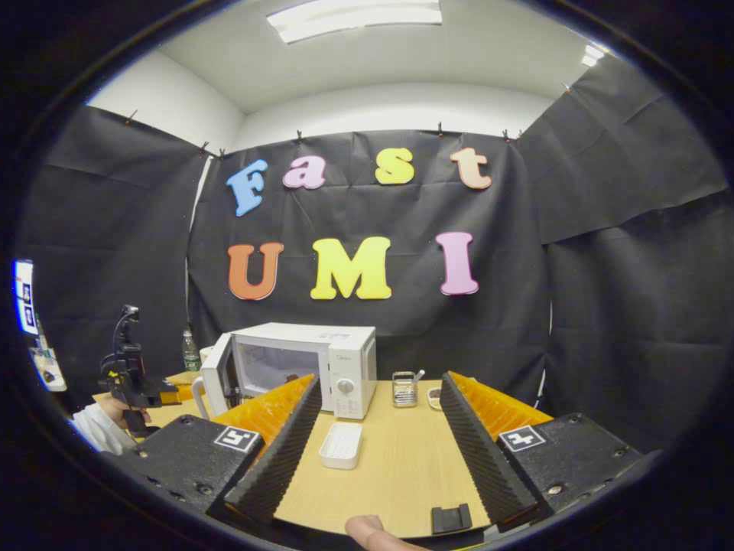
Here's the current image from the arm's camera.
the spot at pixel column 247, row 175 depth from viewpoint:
109 cm
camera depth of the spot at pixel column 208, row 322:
100 cm
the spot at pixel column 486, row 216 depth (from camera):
94 cm
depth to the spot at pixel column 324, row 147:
110 cm
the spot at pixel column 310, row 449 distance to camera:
41 cm
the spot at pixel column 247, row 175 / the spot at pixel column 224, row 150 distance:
31 cm
